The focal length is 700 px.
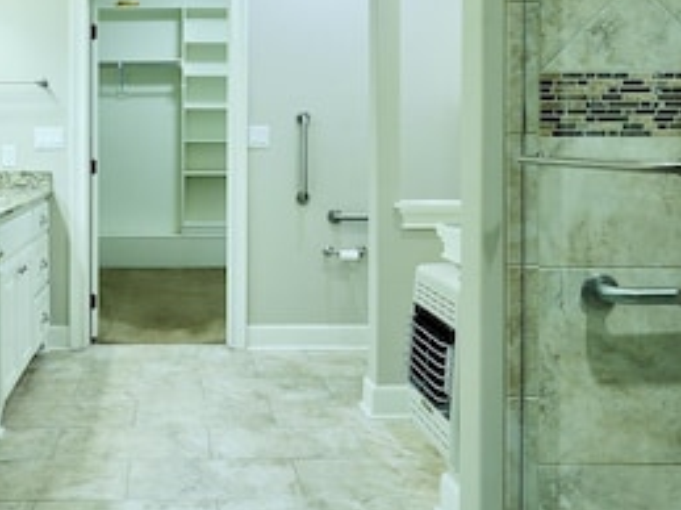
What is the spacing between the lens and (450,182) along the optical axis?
169 inches

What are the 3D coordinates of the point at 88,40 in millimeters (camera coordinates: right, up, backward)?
(-1424, 1211, -3684)

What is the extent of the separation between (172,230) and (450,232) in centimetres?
449

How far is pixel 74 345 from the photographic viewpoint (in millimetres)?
3924

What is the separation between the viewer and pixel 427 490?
2.70 m

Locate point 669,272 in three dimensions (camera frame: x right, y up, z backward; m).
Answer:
(0.69, -0.02, -1.77)

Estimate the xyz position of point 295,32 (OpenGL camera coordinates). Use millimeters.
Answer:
(-260, 1271, -3931)

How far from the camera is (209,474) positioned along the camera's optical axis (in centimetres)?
263

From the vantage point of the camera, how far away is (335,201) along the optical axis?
13.5ft

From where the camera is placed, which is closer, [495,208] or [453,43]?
[495,208]

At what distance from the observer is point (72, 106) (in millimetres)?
3701

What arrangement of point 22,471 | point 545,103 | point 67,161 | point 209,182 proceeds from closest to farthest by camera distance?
point 545,103
point 22,471
point 67,161
point 209,182

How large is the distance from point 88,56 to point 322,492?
2.58 meters

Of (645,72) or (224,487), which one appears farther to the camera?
(224,487)

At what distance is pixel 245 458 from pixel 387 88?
1651 millimetres

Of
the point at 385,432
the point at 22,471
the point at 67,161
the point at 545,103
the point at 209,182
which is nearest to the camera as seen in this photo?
the point at 545,103

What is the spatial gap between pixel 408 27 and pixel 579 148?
263 centimetres

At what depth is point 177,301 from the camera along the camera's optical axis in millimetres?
5361

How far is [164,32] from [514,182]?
5327mm

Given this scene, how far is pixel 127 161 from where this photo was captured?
647 cm

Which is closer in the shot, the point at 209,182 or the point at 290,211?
the point at 290,211

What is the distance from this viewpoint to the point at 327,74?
4.00 meters

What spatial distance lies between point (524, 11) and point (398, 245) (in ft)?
5.30
